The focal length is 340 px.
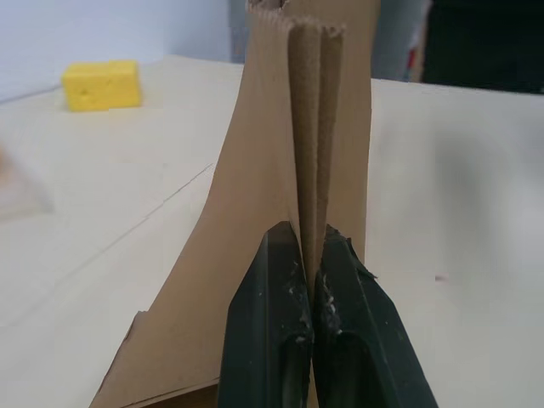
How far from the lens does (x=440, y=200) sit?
299 mm

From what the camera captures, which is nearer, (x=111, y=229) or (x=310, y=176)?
(x=310, y=176)

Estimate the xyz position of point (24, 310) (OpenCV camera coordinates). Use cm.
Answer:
(-15.0, 6.3, 20.0)

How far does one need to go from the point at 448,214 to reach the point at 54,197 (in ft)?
1.124

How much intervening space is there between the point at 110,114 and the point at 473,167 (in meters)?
0.458

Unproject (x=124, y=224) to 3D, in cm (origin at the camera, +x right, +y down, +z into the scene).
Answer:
(-11.8, 1.5, 26.8)

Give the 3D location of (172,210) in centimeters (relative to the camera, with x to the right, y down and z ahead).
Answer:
(-8.5, 0.4, 28.5)

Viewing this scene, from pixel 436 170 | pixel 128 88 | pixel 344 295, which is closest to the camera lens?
pixel 344 295

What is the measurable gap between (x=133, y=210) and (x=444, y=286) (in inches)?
9.62

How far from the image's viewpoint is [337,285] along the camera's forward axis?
0.213 ft

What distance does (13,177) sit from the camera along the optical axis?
0.320 meters

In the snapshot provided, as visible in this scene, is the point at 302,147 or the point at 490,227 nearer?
the point at 302,147

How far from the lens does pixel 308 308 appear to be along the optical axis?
0.199 feet

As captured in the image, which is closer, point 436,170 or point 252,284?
point 252,284

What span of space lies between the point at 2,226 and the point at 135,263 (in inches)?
4.89

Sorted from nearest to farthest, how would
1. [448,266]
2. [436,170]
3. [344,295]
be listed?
[344,295]
[448,266]
[436,170]

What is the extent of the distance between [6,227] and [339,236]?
0.294 m

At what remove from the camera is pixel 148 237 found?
256mm

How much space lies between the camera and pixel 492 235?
26.2 cm

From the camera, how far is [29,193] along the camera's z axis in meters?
0.299

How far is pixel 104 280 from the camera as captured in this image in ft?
0.723

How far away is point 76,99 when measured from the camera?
1.493 ft

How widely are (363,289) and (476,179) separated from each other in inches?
12.64
